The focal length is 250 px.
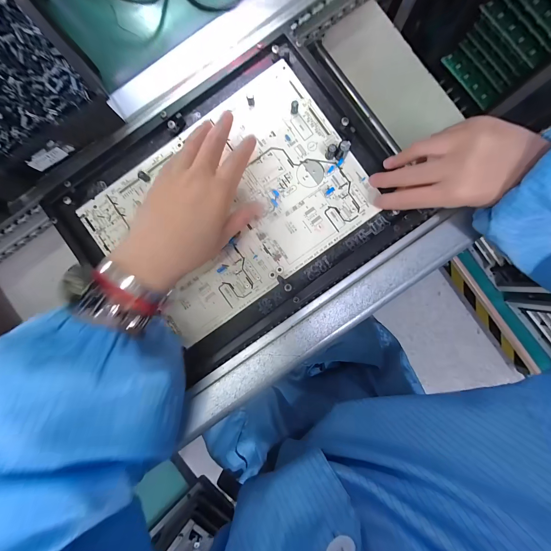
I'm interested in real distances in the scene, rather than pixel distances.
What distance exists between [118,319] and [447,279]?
3.952 ft

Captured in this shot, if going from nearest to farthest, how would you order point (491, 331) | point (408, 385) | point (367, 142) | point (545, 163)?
point (545, 163) < point (367, 142) < point (408, 385) < point (491, 331)

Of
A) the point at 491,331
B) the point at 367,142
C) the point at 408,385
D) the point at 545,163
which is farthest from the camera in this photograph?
the point at 491,331

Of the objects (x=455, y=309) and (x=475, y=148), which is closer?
(x=475, y=148)

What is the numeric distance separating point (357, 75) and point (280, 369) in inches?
17.78

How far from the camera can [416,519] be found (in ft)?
0.50

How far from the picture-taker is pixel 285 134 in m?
0.28

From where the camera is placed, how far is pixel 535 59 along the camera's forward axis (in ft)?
1.39

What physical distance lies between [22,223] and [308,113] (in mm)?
356

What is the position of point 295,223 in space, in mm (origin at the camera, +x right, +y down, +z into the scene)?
(22, -58, 276)

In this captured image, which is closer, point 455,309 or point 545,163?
point 545,163

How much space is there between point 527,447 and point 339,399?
21.3 centimetres

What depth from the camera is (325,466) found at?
208 millimetres

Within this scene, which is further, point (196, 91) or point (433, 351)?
point (433, 351)

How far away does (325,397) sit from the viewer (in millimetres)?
366

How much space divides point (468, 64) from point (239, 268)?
0.67m

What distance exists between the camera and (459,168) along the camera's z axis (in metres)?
0.20

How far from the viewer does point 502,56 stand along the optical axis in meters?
0.48

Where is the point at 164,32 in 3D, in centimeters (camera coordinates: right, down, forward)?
(-12.8, -28.0, 28.8)

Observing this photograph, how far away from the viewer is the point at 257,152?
27.8 centimetres

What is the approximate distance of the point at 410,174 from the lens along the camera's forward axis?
227 mm

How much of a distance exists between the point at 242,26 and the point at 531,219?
348mm

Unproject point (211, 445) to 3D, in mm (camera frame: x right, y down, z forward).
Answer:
(-126, 334, 493)
